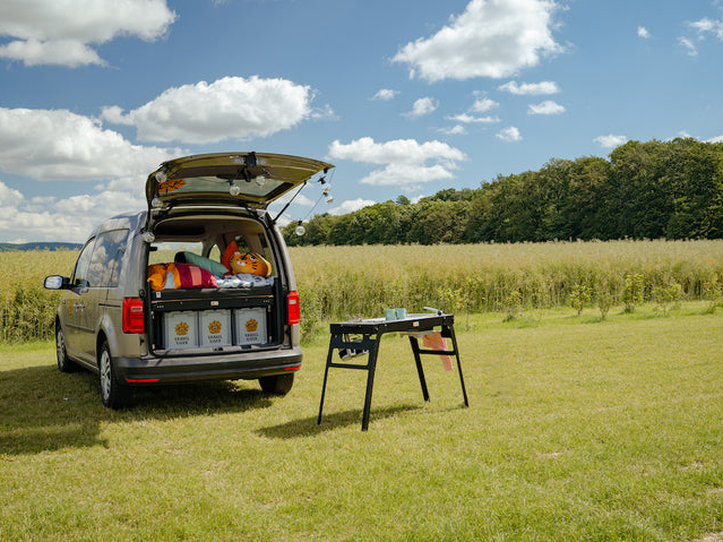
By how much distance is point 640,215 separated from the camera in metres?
55.8

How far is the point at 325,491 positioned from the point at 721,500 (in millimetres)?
2420

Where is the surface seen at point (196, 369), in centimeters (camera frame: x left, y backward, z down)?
(168, -651, 100)

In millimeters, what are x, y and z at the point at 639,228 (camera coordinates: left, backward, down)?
(-24201, -55487, -3736)

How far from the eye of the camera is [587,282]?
744 inches

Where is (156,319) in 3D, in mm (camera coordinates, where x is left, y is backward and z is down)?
(2147, -6713, 510)

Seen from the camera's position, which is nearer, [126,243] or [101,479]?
[101,479]

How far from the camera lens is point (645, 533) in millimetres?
3431

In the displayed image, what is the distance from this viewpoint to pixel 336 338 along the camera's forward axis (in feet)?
20.1

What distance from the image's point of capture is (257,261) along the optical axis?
24.6 feet

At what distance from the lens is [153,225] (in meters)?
6.83

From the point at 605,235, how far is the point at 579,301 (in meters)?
46.3

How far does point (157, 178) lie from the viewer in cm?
610

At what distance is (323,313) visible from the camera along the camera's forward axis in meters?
15.9

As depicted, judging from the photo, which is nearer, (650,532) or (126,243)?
(650,532)

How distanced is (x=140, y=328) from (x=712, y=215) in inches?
2109

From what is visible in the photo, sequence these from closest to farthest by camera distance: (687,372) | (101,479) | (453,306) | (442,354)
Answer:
(101,479) < (442,354) < (687,372) < (453,306)

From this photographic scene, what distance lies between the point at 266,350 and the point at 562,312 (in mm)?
11675

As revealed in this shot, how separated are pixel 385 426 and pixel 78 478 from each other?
8.56 feet

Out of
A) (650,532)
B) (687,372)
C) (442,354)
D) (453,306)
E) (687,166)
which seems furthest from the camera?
(687,166)

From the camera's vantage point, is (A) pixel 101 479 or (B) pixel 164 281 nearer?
(A) pixel 101 479

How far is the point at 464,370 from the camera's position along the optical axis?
8.99m

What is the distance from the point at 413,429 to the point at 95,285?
14.1 feet
